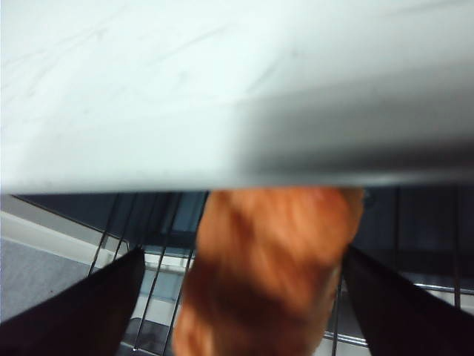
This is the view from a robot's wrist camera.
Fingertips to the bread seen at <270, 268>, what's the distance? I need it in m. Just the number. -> 0.031
